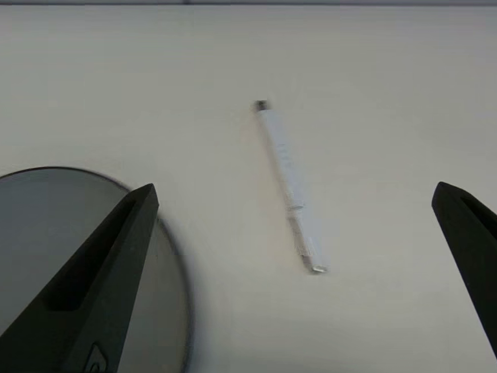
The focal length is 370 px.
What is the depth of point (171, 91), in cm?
31.0
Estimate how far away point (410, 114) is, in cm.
29.1
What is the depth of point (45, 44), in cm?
33.1
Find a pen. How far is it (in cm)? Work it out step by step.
Location: (298, 212)
Edge pixels: (264, 100), (317, 273)
Size in pixels = √((317 - 264)² + (273 - 100)²) = 181 px
True size ≈ 14.5 cm
Distance from the camera = focal length × true size / size in pixels = 370 × 14.5 / 181 = 29.6 cm
